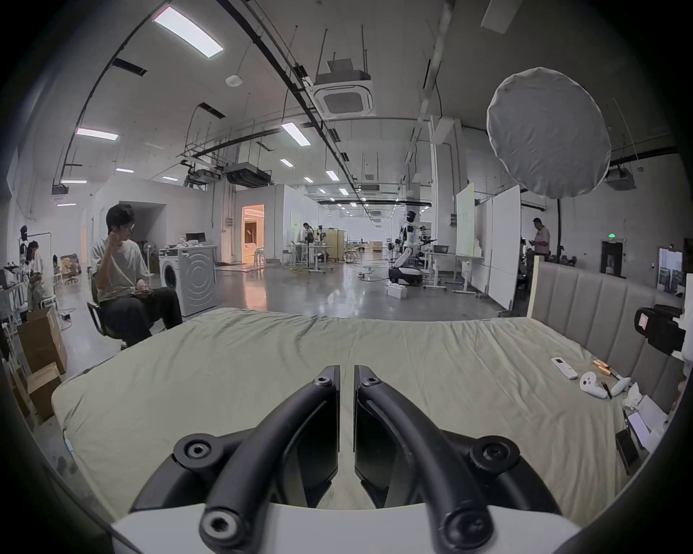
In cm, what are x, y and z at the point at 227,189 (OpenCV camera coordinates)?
(-438.9, -325.4, 632.1)

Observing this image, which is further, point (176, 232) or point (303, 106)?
point (176, 232)

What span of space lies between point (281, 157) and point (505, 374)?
27.952 feet

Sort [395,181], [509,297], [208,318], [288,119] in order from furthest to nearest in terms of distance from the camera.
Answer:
[395,181] → [288,119] → [509,297] → [208,318]

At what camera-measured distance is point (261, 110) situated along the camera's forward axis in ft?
13.096

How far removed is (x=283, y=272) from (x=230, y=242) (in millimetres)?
2985

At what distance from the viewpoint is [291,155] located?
21.801 ft

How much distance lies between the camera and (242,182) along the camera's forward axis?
6.088 m

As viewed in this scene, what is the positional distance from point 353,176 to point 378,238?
9.710 ft

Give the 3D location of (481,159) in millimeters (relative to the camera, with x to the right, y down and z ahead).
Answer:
(4695, -4141, 5365)

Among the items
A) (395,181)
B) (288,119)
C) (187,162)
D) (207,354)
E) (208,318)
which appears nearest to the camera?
(207,354)

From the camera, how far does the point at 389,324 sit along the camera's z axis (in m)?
0.981

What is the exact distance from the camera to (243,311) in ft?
3.595

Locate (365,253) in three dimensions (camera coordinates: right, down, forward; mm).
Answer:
(624, -851, 6932)

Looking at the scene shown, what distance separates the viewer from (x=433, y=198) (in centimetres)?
559.3

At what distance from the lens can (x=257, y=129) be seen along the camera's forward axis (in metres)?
4.643

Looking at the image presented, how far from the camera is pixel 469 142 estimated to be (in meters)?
5.219

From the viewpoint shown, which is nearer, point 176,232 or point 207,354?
point 207,354

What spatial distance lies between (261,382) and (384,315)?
210.7 centimetres

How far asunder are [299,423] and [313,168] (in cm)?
830.5

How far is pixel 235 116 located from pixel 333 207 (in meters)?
4.601

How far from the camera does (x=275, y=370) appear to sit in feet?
1.915
